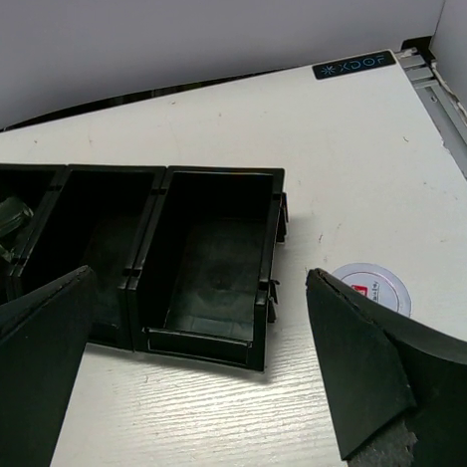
Approach-axis distance from fingertips to the black tray near x=202, y=293, please. (Unit: cm) Number only.
Answer: 12.5
